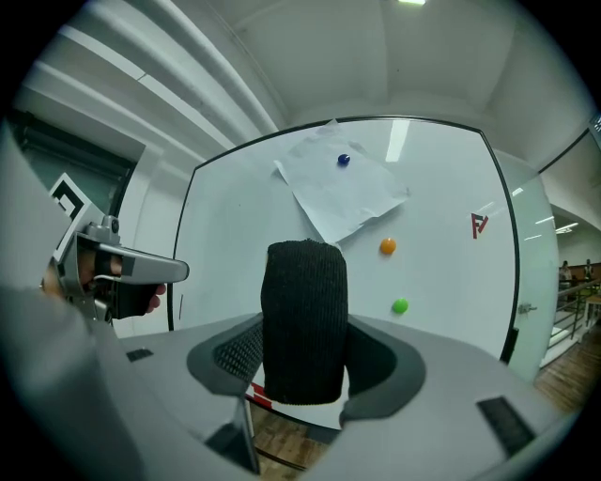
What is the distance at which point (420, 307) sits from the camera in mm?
215

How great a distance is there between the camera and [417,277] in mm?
227

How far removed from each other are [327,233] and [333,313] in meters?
0.199

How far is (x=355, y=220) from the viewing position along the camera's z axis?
27.1 cm

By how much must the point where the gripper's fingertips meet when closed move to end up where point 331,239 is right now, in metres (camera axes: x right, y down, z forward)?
(0.060, -0.060, 0.158)

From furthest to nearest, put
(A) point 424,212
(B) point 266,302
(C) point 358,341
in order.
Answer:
(A) point 424,212
(B) point 266,302
(C) point 358,341

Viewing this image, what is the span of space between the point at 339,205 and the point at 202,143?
105.0 cm

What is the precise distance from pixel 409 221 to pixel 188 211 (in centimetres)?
80.3

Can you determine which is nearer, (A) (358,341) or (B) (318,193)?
(A) (358,341)

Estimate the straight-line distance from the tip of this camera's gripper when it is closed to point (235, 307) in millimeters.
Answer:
340

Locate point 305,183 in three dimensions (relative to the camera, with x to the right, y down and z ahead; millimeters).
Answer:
(7, -149, 341)

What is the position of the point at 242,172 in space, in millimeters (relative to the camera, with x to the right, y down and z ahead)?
(-206, -242, 438)

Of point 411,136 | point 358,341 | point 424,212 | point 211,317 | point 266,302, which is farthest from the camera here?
point 211,317

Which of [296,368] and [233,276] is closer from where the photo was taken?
[296,368]

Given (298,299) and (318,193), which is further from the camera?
(318,193)

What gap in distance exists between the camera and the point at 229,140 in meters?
0.741

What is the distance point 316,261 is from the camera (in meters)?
0.095

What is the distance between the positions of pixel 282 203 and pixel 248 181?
0.165 metres

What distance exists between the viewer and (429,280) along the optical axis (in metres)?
0.217

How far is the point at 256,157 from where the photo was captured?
16.84 inches

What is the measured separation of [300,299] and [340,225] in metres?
0.216

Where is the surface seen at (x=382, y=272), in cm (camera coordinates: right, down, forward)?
(15.6, 5.9, 25.3)

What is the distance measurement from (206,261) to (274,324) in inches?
18.32

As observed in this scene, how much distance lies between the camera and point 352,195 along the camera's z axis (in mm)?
292

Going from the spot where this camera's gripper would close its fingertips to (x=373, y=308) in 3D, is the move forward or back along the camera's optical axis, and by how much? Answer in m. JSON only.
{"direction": "forward", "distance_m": 0.141}

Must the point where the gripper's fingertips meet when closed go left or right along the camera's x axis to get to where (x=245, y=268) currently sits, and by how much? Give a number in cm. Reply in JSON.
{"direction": "left", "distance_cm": 14.8}

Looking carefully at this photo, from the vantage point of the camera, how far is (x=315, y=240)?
1.019 feet
